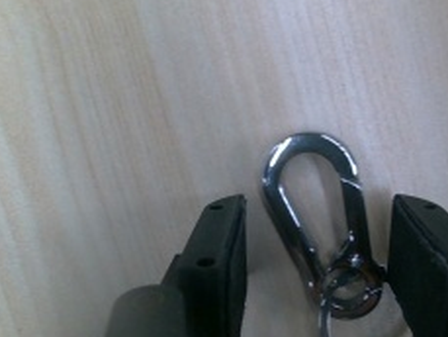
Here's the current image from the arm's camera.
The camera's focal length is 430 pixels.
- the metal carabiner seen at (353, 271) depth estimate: 11.1 cm
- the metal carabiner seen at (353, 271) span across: 2.2 cm
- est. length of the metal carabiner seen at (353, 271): 5.0 cm
